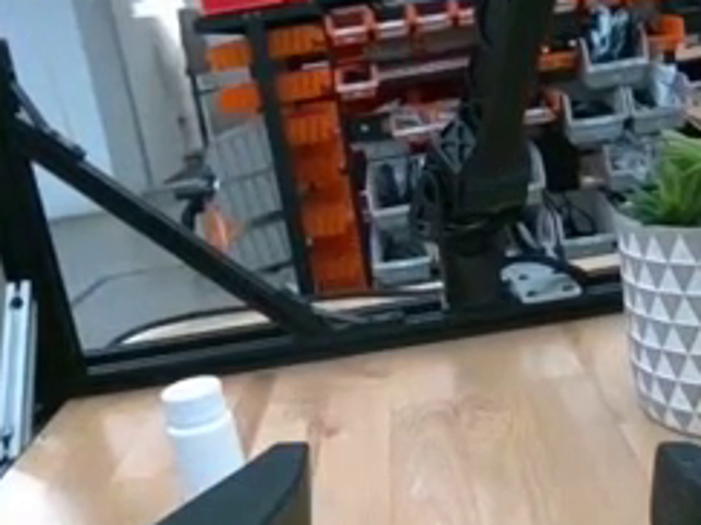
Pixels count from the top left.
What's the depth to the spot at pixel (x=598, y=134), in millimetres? Roughly 2106 millimetres from the viewpoint.
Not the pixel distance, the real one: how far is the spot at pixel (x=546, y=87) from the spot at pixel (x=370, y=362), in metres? About 1.561 metres.
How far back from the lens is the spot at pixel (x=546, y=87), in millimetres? Its depth is about 2174 millimetres.
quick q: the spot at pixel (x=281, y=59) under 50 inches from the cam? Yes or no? no
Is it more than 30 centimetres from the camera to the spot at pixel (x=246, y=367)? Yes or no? yes
